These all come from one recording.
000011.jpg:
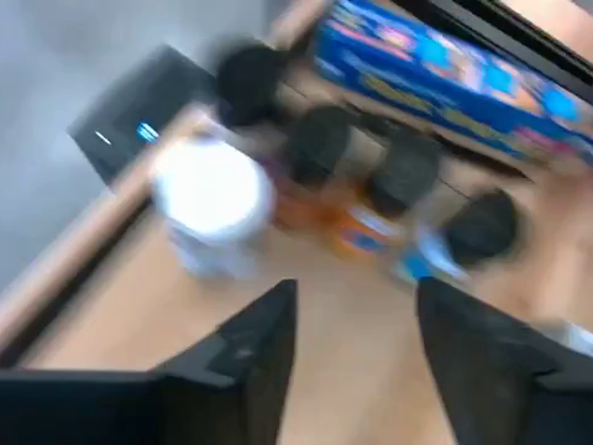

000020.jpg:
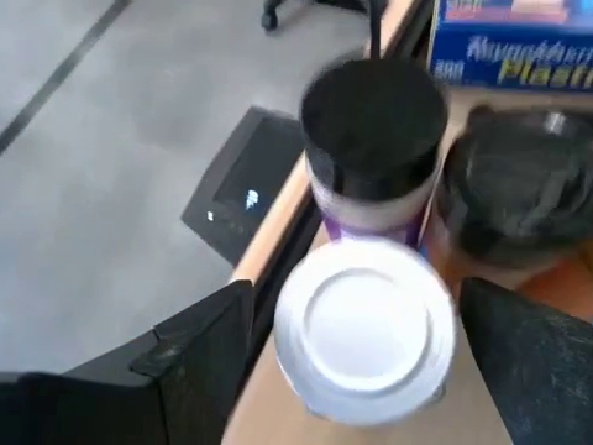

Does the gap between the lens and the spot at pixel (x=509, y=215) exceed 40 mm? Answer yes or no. Yes
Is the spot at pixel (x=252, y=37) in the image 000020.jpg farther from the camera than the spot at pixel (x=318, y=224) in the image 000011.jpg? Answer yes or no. Yes
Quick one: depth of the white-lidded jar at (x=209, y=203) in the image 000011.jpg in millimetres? About 180 mm
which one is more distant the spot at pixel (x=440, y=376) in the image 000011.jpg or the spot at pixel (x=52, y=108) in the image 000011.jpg The spot at pixel (x=52, y=108) in the image 000011.jpg
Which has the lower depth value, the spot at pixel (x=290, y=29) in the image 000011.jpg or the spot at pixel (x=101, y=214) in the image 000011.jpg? The spot at pixel (x=101, y=214) in the image 000011.jpg
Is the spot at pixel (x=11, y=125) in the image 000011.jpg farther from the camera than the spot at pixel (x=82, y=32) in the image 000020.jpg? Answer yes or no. No
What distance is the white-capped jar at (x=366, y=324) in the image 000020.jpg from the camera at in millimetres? About 84 mm
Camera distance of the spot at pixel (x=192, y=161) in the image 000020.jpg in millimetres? About 1295 mm
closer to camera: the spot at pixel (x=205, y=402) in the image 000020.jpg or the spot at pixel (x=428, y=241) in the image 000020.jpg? The spot at pixel (x=205, y=402) in the image 000020.jpg
